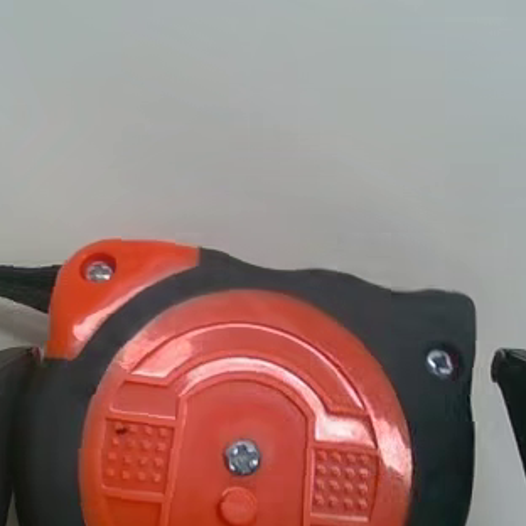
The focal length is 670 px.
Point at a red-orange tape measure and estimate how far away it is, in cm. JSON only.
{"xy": [240, 489], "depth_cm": 7.8}
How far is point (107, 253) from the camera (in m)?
0.091
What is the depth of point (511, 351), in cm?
9.8
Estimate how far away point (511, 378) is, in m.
0.096
